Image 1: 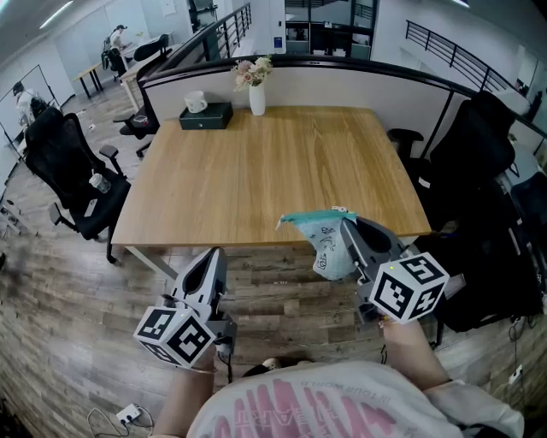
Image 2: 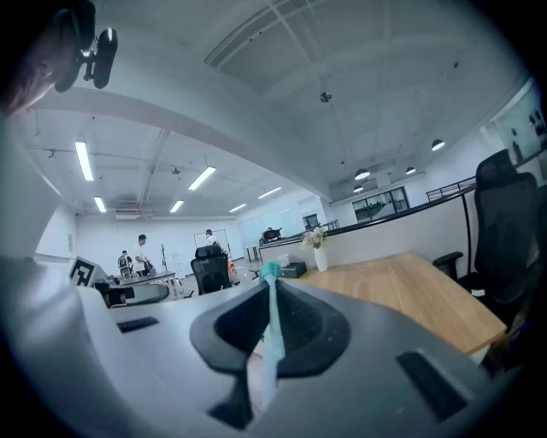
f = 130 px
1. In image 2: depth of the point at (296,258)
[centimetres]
100.5 cm
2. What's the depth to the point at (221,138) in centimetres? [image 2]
114.7 cm
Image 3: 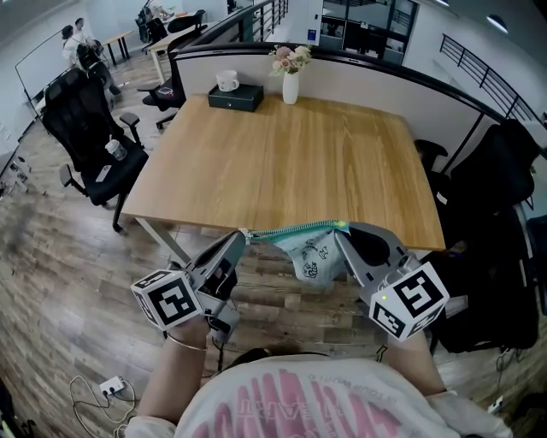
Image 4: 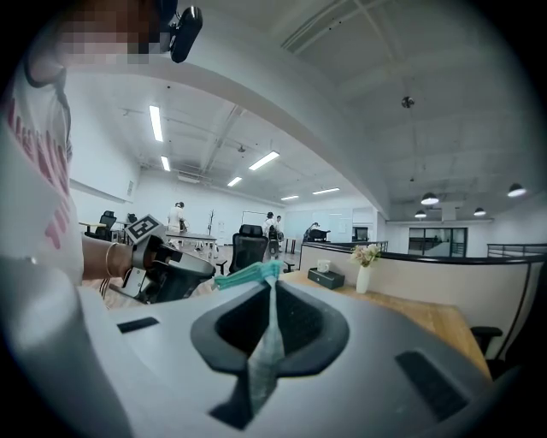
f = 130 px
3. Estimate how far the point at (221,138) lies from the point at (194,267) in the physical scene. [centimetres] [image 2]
157.3 cm
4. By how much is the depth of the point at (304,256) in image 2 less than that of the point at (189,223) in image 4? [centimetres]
335.2 cm
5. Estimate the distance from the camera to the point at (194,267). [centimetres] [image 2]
145.5 cm
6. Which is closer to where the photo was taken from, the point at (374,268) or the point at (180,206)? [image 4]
the point at (374,268)
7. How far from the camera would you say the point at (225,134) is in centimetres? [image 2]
111.8 cm
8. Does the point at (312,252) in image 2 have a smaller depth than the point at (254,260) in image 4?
yes
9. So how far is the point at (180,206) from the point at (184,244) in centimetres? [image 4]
145.7 cm
